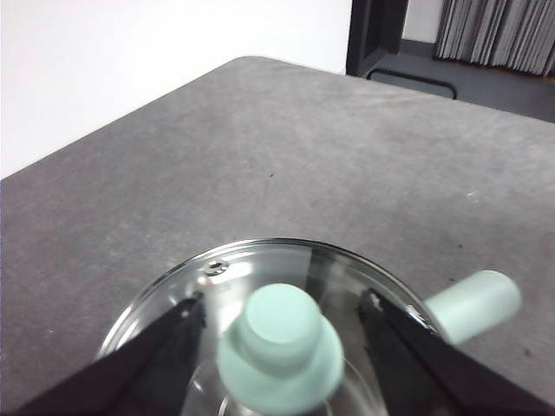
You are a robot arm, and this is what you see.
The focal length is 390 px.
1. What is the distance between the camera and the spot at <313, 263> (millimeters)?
approximately 229 mm
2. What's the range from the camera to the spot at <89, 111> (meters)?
approximately 0.58 m
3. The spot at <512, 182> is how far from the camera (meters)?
approximately 0.53 m
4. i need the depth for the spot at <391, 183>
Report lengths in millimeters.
approximately 517 mm
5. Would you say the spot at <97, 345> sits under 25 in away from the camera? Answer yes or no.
yes
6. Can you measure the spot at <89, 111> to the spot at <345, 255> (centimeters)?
approximately 51 cm
